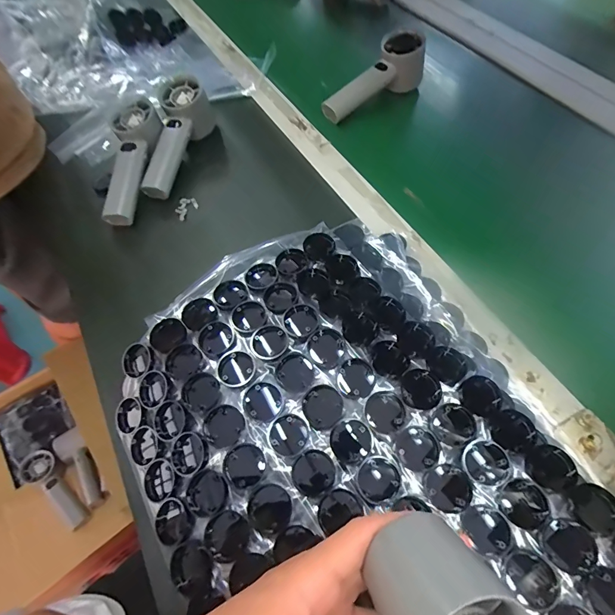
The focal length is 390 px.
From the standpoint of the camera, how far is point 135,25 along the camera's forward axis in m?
0.70

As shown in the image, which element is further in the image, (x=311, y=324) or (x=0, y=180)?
(x=0, y=180)

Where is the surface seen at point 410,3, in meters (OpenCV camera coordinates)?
(0.185, -0.547, 0.695)

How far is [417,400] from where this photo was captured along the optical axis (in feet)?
0.94

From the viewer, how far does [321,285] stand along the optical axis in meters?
0.34

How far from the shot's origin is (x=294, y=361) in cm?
30.5

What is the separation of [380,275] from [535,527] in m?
0.22

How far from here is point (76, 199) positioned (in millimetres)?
591

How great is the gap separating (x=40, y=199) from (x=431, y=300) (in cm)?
55.1

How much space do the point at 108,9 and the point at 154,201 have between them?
54.4cm

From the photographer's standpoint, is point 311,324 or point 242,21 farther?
point 242,21

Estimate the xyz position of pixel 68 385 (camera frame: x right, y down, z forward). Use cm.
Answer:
(-52.4, 17.2, 84.8)

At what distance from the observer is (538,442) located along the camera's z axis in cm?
27.2

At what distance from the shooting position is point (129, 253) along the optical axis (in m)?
0.50

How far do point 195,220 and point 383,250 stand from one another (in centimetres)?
26.1

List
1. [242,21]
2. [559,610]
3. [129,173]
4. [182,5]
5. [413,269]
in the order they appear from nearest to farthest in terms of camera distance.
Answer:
[559,610], [413,269], [129,173], [182,5], [242,21]

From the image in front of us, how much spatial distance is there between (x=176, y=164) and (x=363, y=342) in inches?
13.26

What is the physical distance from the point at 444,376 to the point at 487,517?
0.313 feet

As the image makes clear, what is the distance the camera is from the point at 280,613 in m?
0.18

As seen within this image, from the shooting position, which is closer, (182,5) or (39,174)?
(39,174)

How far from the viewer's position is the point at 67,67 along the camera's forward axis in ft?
2.32

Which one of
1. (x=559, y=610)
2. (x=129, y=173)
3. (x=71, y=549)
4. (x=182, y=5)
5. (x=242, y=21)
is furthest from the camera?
(x=242, y=21)

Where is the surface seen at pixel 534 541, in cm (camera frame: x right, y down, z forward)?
(14.2, 14.7, 24.2)
